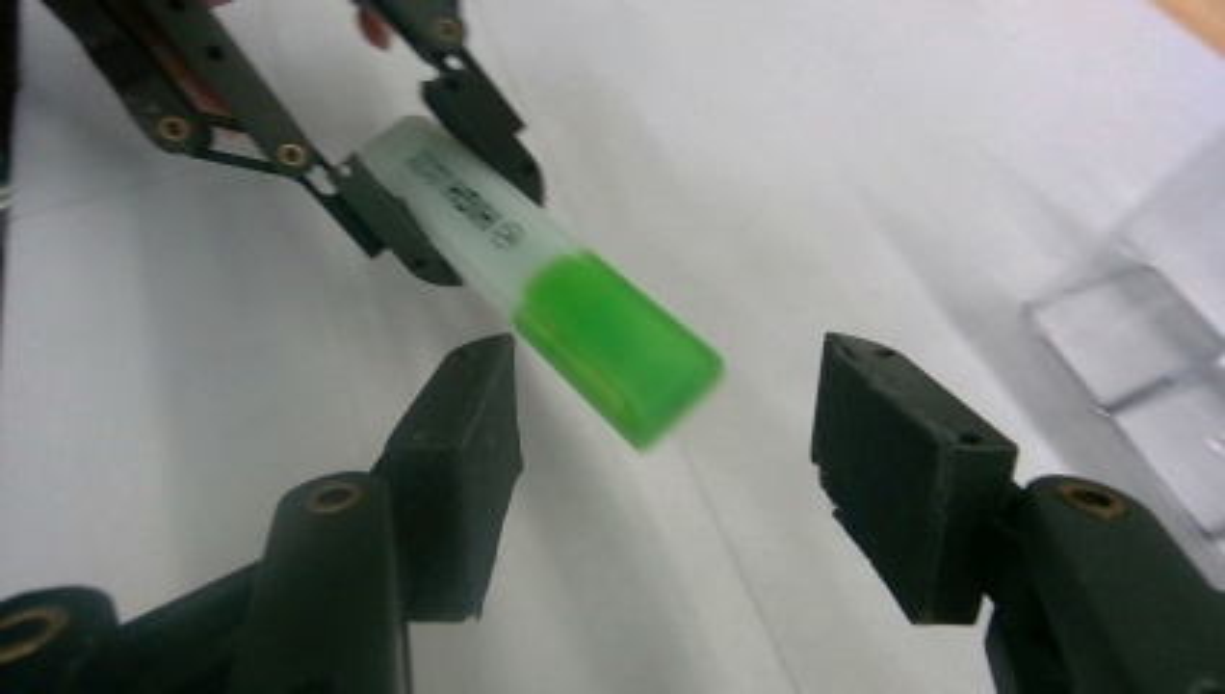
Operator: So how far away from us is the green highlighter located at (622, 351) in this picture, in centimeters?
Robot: About 12.3 cm
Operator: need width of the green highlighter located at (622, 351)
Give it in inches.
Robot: About 0.9 in
